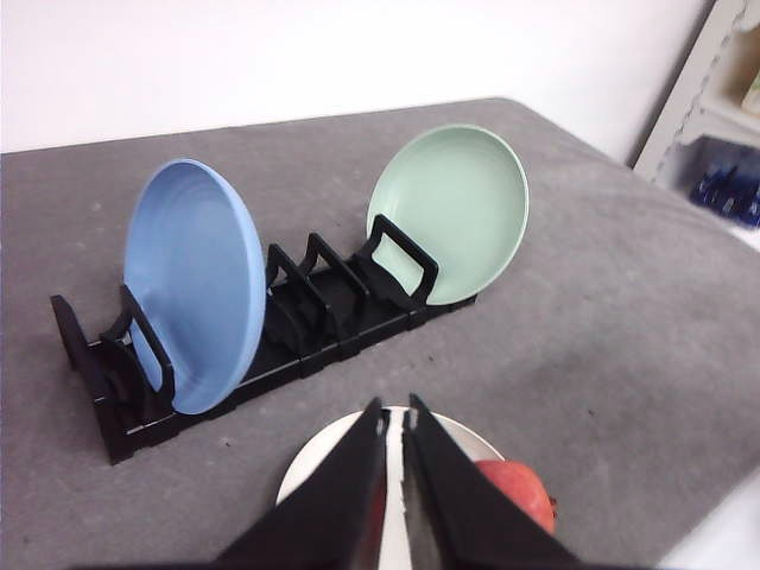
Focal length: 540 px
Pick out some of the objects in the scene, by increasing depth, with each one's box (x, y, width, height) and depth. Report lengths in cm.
red pomegranate: [475, 460, 81, 74], 35.0 cm
blue plate: [125, 159, 141, 255], 46.2 cm
black dish rack: [51, 215, 424, 249], 48.7 cm
light green plate: [367, 125, 161, 180], 61.2 cm
dark blue object: [690, 166, 70, 62], 163.1 cm

